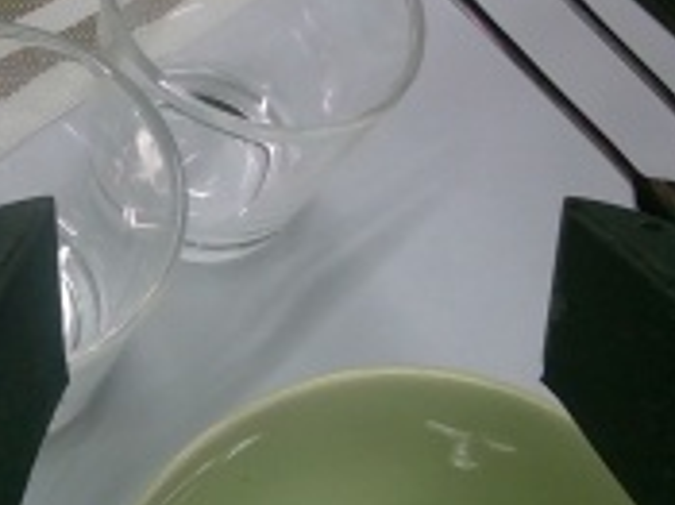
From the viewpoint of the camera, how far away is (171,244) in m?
0.15

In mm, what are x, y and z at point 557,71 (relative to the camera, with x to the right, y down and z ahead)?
(81, -69, 324)

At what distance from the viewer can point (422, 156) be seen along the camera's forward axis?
28.6 centimetres

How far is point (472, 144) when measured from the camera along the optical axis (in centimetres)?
29.5

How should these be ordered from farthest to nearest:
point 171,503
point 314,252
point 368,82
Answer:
point 314,252
point 368,82
point 171,503

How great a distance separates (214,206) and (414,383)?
0.260ft

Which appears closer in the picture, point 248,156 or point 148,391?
point 248,156

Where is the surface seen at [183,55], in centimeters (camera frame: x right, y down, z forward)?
(-4.9, -6.3, 26.0)

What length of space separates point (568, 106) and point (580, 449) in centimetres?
18.4

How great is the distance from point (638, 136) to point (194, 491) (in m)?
0.24

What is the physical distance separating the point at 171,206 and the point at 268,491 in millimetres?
60

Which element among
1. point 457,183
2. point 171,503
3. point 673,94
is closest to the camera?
point 171,503

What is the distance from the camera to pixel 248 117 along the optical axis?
0.26 meters

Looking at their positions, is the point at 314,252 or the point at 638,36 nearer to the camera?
the point at 314,252

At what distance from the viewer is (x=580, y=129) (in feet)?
1.03

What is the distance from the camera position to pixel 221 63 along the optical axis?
266mm

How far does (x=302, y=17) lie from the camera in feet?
0.77

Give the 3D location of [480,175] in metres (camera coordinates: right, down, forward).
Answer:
(0.047, -0.026, 0.291)

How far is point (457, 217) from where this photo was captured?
28.1 centimetres

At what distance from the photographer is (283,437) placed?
0.16 meters

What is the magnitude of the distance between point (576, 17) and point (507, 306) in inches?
5.35

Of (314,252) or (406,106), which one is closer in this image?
(314,252)

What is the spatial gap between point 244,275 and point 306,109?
0.176 ft
